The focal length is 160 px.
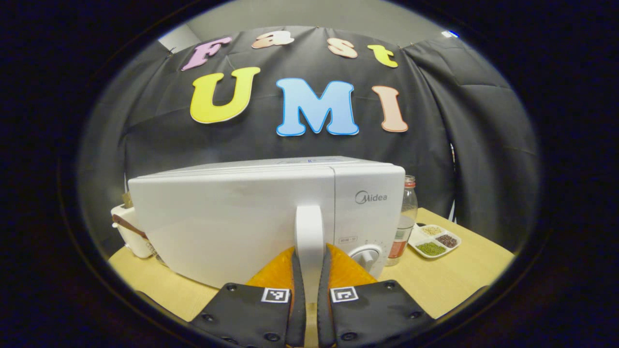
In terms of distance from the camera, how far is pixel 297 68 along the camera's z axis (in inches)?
22.32

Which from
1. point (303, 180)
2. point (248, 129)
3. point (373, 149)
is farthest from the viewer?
point (373, 149)

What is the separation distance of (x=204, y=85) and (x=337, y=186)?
803 millimetres

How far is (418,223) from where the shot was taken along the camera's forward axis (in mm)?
431

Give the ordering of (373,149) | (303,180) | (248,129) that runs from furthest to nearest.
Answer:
(373,149)
(248,129)
(303,180)

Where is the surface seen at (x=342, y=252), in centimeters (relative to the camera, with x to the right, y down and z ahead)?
(3.0, 7.8, 12.3)

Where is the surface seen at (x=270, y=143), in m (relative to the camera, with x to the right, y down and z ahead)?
(-0.152, -0.150, 0.581)

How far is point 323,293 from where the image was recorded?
70mm

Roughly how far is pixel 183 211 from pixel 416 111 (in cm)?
104.8

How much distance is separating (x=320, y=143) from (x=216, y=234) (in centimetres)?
54.7

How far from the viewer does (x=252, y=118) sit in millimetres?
556

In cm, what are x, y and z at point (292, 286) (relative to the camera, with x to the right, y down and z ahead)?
(-1.1, 8.2, 7.7)

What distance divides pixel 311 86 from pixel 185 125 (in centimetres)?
59.7

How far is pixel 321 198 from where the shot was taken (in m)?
0.14

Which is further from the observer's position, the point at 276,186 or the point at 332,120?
the point at 332,120

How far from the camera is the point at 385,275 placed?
252 mm

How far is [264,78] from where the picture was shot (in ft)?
1.79

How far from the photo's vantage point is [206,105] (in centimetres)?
49.6

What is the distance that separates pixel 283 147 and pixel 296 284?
56.3 centimetres

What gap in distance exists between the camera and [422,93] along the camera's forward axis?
0.64 m

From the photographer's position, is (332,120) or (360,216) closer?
(360,216)

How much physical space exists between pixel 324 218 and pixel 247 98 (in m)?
0.64

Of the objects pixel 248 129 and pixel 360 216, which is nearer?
pixel 360 216
